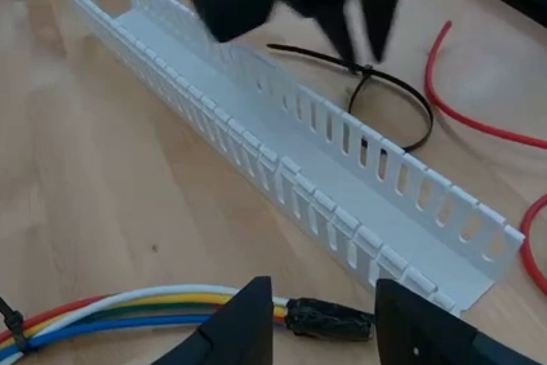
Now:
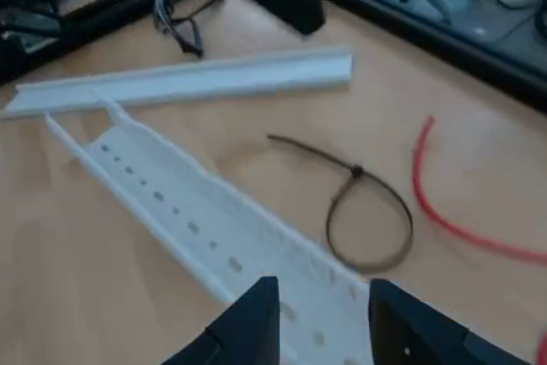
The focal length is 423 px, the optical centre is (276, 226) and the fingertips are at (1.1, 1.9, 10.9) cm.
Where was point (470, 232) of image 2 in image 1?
[479, 121]
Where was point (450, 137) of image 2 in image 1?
[465, 43]
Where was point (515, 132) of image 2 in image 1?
[524, 42]
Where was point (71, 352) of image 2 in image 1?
[91, 214]
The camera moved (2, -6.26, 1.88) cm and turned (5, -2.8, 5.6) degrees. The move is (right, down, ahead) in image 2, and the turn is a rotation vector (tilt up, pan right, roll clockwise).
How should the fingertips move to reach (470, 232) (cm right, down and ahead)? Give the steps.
Match in image 1: (479, 121)
Lens distortion: small
With the camera's turn undone = (479, 121) rotated by (-5, 2.8, -5.6) degrees = (491, 137)
Disparity in y = 137 − 232 = -95 px
Pixels from centre = 137 − 226 = -89 px
Depth = (focal length × move down − pixels from centre × move ahead) ÷ disparity = (423 × (-6.26) − (-89) × 1.88) ÷ (-95) = (-2647.98 − (-167.32)) ÷ (-95) = -2480.66 ÷ (-95) = 26.1 cm
Right of the camera = (x − centre x) × depth ÷ focal length = (470 − 276) × 26.1 ÷ 423 = 12.0 cm
Down from the camera = (y − centre y) × depth ÷ focal length = (232 − 226) × 26.1 ÷ 423 = 0.4 cm
From the fingertips = (right, down, depth) − fingertips = (12.0, 0.4, 26.1) − (1.1, 1.9, 10.9) = (10.9, -1.5, 15.2) cm
Between the fingers? no
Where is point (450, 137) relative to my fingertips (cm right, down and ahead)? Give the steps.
Match in image 1: (465, 43)
Lens distortion: small
With the camera's turn undone = (465, 43) rotated by (-5, 2.8, -5.6) degrees = (466, 64)
Disparity in y = 64 − 137 = -73 px
Pixels from centre = 64 − 226 = -162 px
Depth = (focal length × move down − pixels from centre × move ahead) ÷ disparity = (423 × (-6.26) − (-162) × 1.88) ÷ (-73) = (-2647.98 − (-304.56)) ÷ (-73) = -2343.42 ÷ (-73) = 32.1 cm
Right of the camera ≈ 13.4 cm
Down from the camera ≈ -6.8 cm
From the fingertips = (right, down, depth) − fingertips = (13.4, -6.8, 32.1) − (1.1, 1.9, 10.9) = (12.3, -8.7, 21.2) cm
Between the fingers? no
